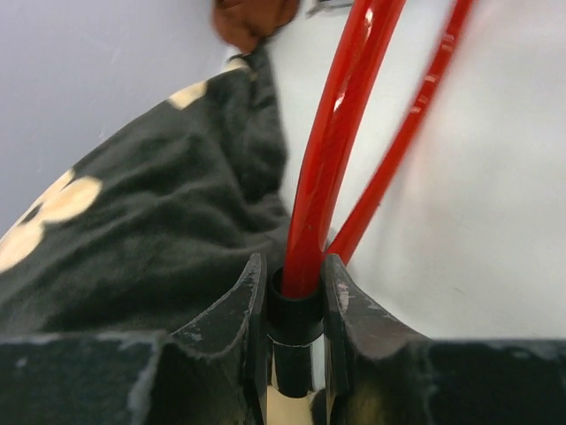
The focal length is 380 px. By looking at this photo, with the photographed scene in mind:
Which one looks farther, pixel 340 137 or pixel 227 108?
pixel 227 108

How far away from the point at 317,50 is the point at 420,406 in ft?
1.122

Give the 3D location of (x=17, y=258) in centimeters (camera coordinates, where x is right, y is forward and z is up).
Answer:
(-17.3, 25.8, -3.0)

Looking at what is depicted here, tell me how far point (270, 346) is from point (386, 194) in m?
0.157

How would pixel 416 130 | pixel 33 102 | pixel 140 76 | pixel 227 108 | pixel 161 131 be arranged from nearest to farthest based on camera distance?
pixel 416 130 → pixel 161 131 → pixel 227 108 → pixel 33 102 → pixel 140 76

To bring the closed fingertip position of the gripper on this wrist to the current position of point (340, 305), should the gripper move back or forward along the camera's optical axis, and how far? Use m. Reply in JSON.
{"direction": "back", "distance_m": 0.055}

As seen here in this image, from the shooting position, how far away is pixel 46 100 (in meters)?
0.422

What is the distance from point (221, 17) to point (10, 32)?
0.688ft

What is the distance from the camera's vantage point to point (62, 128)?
0.439 meters

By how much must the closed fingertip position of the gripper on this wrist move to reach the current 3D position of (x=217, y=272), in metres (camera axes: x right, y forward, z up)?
(-0.048, 0.096, -0.019)

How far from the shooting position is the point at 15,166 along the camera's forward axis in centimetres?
42.8

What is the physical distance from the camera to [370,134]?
0.279 m

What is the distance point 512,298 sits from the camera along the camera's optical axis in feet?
0.620

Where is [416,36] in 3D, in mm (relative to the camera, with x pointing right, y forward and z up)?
(93, 258, 121)

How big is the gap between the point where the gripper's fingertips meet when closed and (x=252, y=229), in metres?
0.145

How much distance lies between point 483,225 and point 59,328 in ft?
0.794

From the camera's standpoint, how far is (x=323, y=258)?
4.93 inches

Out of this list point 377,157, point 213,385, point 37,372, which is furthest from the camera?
point 377,157

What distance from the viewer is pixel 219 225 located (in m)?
0.274

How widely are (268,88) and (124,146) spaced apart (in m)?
0.144

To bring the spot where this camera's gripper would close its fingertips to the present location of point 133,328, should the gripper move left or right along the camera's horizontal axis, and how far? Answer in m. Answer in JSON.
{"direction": "left", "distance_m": 0.091}

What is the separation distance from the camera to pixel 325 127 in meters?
0.107

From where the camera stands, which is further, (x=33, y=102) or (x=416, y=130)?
(x=33, y=102)

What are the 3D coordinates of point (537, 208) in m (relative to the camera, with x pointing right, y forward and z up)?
(0.130, 0.186, 0.002)

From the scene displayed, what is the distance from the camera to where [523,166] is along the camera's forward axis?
0.194 meters

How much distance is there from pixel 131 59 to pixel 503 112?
0.404 m

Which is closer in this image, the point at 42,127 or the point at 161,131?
the point at 161,131
